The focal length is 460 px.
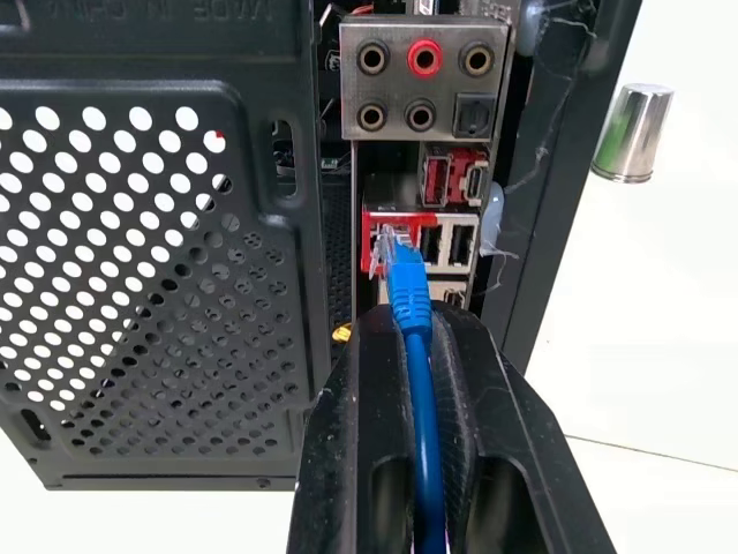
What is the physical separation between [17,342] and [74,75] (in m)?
0.09

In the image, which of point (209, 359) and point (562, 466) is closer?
point (562, 466)

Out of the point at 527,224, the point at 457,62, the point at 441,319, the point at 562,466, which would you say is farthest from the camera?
the point at 527,224

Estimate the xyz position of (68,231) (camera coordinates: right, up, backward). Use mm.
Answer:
(-80, 12, -122)

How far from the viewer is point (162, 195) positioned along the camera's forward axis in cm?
11.6

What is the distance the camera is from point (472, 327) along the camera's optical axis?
79 mm

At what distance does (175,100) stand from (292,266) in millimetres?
51

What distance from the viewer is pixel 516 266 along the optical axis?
133 mm

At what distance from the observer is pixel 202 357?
0.15 meters

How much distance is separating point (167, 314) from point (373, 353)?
0.297 feet

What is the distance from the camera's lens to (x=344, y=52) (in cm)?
10.0

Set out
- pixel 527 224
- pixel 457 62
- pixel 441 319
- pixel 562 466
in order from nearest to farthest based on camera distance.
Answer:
pixel 562 466 → pixel 441 319 → pixel 457 62 → pixel 527 224

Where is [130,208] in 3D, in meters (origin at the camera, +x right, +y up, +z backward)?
(-0.061, 0.018, -0.118)

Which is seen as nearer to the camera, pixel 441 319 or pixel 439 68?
pixel 441 319

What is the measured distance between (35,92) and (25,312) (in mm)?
70

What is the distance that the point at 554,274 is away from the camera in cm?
13.5

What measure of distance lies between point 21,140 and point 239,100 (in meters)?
0.05

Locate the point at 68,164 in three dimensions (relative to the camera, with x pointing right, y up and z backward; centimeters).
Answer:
(-7.2, 2.8, -11.0)

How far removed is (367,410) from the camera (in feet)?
0.21

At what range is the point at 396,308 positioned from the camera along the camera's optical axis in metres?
0.09

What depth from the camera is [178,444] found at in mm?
176

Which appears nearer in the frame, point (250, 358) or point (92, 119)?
point (92, 119)

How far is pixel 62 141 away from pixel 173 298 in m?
0.05
